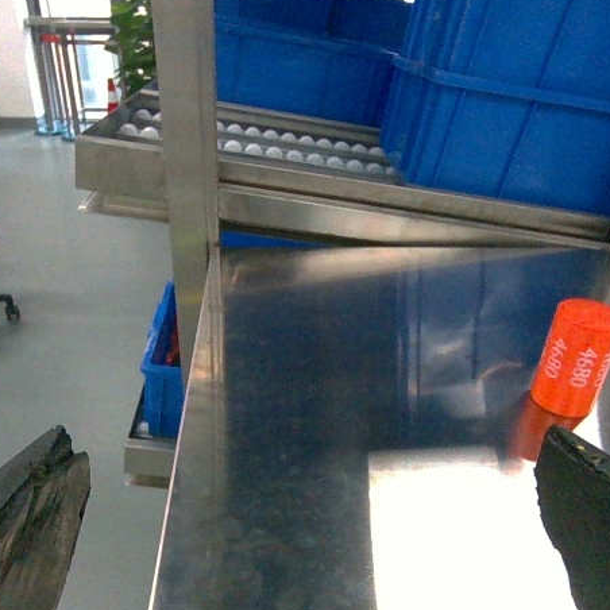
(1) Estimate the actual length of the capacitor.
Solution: around 9.4 cm
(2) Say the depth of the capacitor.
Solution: around 40.2 cm
